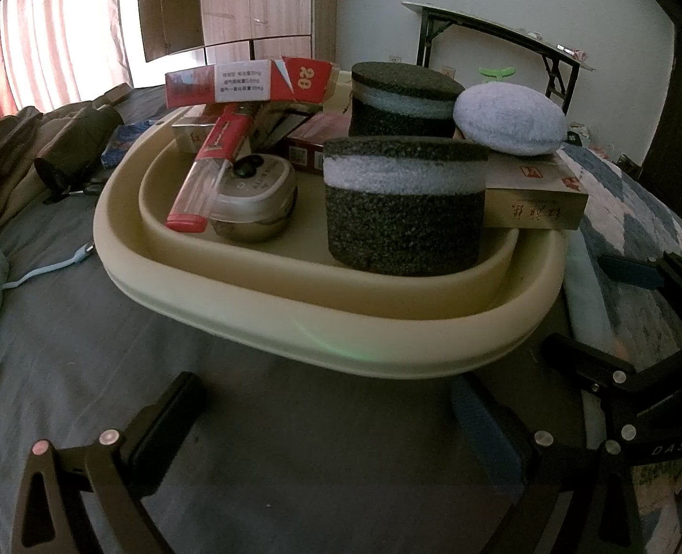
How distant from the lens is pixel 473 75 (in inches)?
56.40

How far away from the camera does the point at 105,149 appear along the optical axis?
0.181 meters

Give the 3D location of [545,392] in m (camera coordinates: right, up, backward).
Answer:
(0.101, -0.054, -0.108)

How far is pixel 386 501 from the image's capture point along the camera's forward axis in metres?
0.081

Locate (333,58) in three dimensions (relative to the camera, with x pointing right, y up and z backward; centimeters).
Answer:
(-2.4, 146.8, -154.3)

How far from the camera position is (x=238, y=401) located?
10.1 cm

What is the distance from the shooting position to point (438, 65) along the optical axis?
146.8cm

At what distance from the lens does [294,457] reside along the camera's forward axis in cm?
9.0

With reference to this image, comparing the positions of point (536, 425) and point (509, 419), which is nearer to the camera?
point (509, 419)

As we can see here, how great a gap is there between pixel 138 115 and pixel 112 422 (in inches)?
14.22

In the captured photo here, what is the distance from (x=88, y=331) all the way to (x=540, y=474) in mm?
189

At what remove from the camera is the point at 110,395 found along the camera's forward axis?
0.293 feet

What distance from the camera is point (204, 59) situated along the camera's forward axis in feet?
4.385

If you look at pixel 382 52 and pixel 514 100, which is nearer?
pixel 514 100

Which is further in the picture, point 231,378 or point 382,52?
point 382,52

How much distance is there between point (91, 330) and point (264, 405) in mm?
100

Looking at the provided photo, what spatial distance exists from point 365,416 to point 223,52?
2.010 meters

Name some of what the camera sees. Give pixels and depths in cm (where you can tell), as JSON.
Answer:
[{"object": "grey bed", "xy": [92, 384], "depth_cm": 8.9}, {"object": "round tin", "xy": [253, 198]}, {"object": "cream tray", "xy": [329, 322]}]
